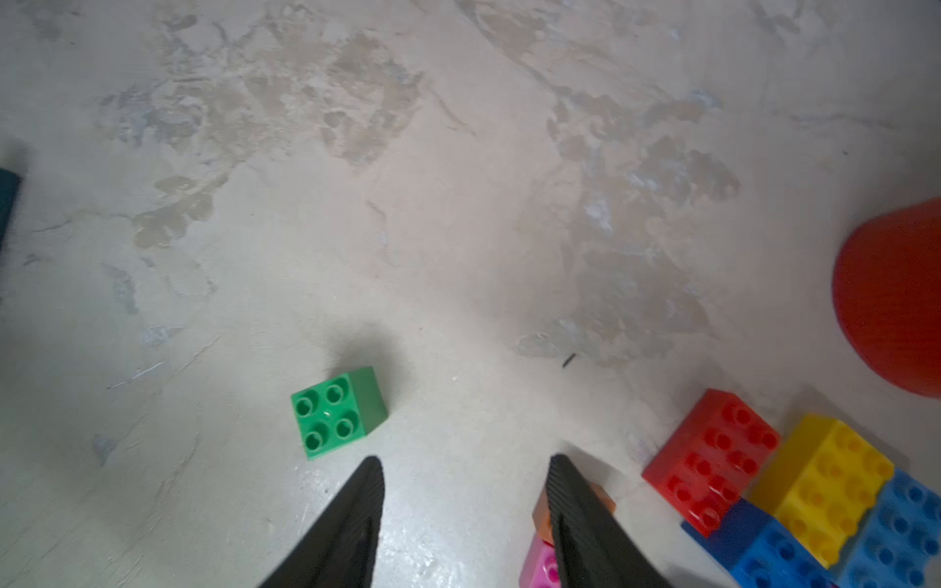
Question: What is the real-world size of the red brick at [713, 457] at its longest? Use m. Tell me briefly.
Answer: About 0.063 m.

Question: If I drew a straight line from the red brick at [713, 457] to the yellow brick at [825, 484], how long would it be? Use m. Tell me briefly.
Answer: Estimated: 0.055 m.

